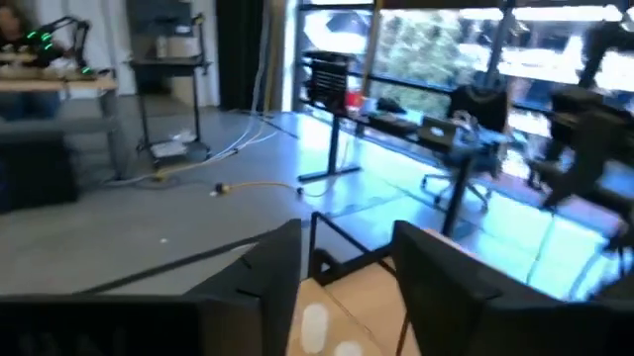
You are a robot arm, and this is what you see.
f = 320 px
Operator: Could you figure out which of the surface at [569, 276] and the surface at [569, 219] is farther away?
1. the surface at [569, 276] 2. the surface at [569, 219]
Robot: 2. the surface at [569, 219]
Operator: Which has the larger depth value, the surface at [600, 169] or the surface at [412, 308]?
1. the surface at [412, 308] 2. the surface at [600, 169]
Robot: 2. the surface at [600, 169]
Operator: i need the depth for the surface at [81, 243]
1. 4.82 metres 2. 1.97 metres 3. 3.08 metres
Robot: 2. 1.97 metres
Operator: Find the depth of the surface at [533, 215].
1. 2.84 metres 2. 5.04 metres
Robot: 1. 2.84 metres
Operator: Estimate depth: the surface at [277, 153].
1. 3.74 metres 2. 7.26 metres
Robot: 1. 3.74 metres
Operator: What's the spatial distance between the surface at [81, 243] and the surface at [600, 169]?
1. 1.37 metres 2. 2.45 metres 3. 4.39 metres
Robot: 2. 2.45 metres
